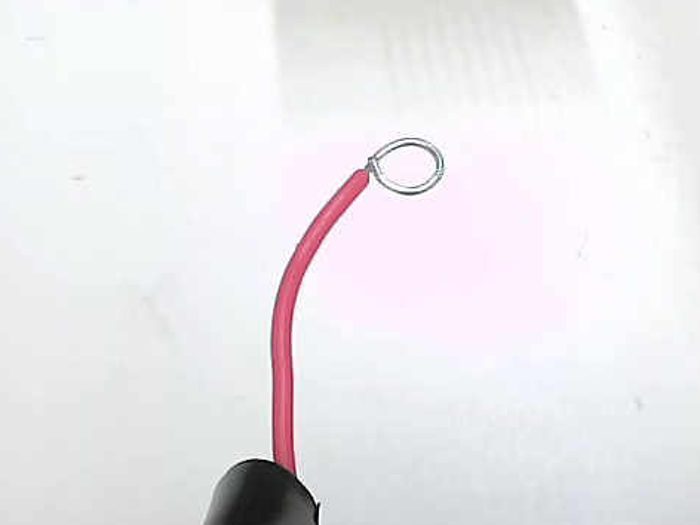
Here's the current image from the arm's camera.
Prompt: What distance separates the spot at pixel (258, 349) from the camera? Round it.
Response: 10 in

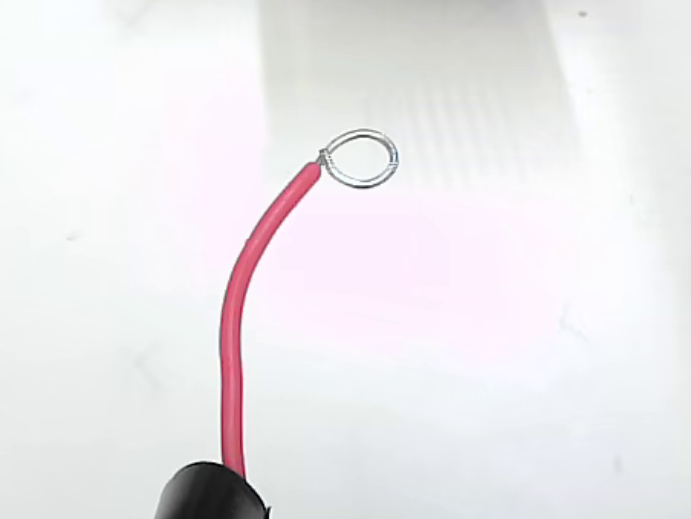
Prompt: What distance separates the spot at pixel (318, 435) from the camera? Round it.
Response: 10 in

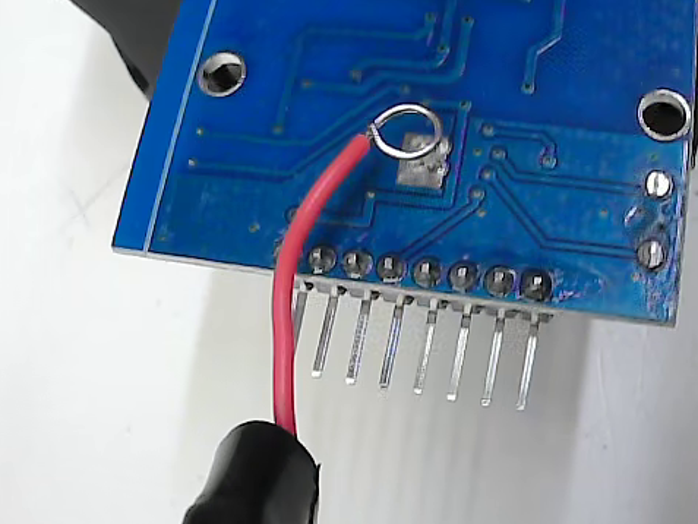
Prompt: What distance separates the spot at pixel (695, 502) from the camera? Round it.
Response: 8 in

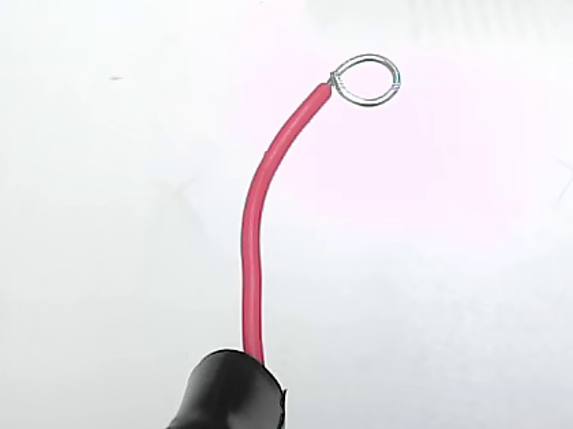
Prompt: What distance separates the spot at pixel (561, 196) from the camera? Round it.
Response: 10 in

